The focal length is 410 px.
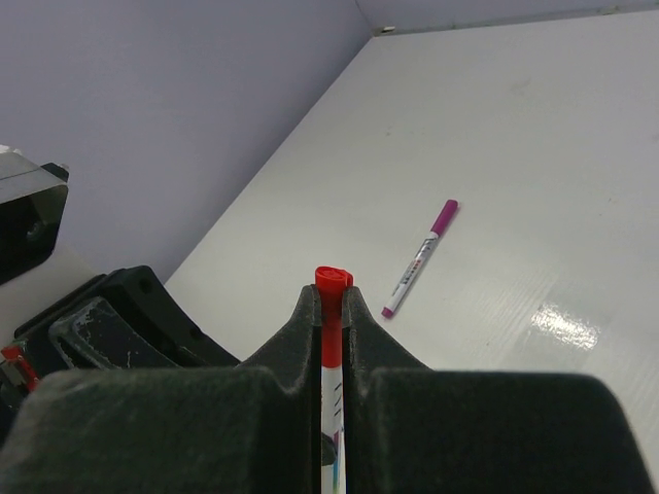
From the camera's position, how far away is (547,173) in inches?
15.30

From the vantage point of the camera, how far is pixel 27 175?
0.476 feet

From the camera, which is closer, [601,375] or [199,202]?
[601,375]

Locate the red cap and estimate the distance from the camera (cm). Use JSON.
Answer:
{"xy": [332, 280], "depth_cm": 14.2}

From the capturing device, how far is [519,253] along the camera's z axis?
35.9 centimetres

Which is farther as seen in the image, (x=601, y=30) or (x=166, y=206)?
(x=166, y=206)

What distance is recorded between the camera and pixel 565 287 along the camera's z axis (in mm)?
322

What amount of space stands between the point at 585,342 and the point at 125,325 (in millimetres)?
301

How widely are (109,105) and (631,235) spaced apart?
659 mm

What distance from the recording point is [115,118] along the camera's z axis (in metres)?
0.596

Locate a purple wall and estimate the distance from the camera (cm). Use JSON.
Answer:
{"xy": [175, 113], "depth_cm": 64.2}

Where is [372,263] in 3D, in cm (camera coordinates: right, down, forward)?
(4.0, 1.3, 45.1)

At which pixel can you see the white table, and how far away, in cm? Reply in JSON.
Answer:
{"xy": [535, 154], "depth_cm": 40.7}

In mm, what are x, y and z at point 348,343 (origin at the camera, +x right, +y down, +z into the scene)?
(3, 21, 93)

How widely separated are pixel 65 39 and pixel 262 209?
0.344 m

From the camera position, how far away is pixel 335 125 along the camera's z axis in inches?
25.94

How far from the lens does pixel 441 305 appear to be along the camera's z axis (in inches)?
14.78

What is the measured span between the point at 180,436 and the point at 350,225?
0.477m

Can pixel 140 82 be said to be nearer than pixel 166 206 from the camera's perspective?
Yes

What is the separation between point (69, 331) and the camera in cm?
14.7

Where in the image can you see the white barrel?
[336,412]
